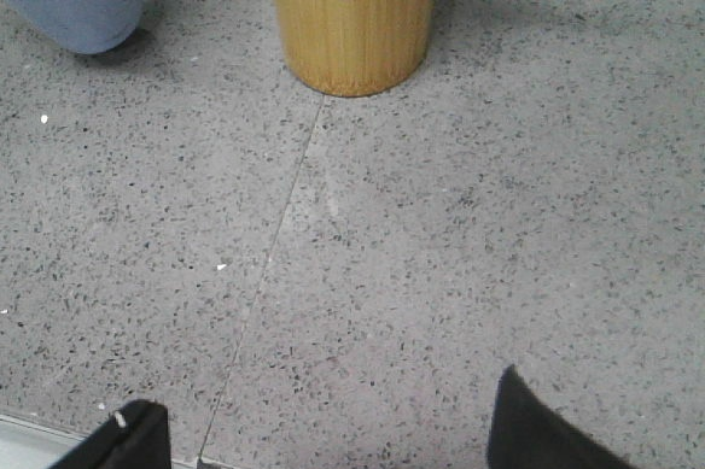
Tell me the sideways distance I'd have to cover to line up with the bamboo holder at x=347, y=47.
Right 1.1 centimeters
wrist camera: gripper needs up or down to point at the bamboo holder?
Up
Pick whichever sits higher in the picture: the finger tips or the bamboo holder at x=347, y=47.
The bamboo holder at x=347, y=47
